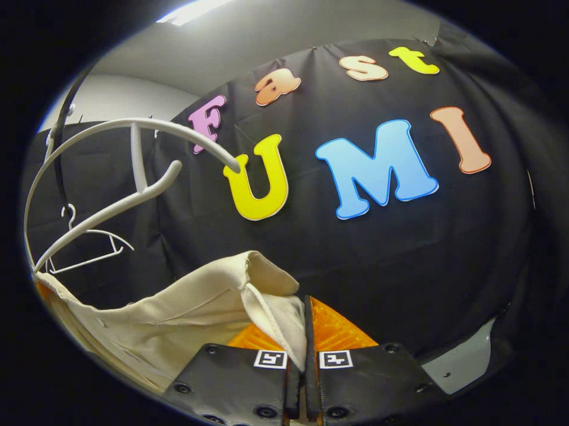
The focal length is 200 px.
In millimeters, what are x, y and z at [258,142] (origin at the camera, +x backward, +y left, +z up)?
(-683, 104, 310)

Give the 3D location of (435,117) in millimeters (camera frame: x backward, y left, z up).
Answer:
(-411, -508, 386)

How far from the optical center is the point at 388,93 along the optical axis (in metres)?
0.479

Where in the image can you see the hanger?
[122, 160]

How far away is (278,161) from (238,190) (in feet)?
0.644

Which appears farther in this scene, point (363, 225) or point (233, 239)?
point (233, 239)

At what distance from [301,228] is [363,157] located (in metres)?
0.320

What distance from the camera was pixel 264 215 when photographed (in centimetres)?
64.2

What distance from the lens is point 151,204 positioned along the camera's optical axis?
33.65 inches

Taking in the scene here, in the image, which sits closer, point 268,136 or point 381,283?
point 381,283

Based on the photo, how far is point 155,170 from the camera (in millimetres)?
966

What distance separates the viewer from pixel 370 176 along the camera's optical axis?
52.3 centimetres

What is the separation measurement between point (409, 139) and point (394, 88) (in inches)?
10.36

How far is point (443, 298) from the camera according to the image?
40.5cm

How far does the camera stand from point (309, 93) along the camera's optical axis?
0.607m

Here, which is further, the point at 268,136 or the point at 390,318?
the point at 268,136

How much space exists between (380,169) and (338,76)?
1.615 feet

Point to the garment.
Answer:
[188,313]

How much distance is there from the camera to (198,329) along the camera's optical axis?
137mm
